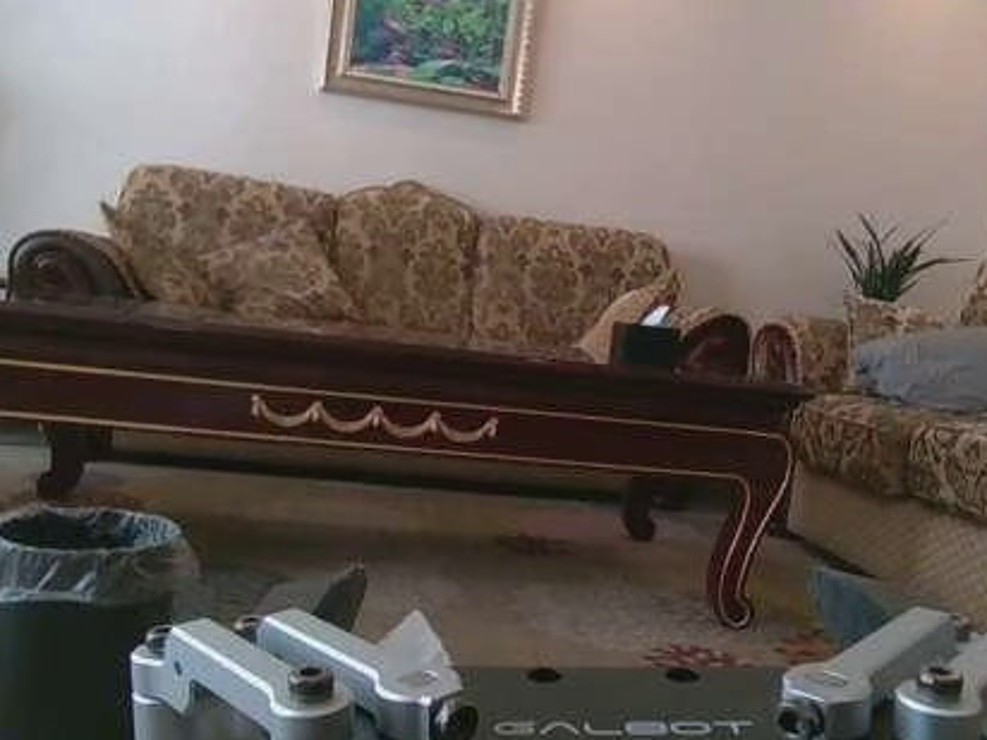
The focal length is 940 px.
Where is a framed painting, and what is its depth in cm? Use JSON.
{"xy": [430, 15], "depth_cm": 373.0}
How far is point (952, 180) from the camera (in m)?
4.196
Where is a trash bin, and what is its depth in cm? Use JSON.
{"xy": [73, 580], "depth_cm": 108.4}
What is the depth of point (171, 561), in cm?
116.8
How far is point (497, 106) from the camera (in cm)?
380.3
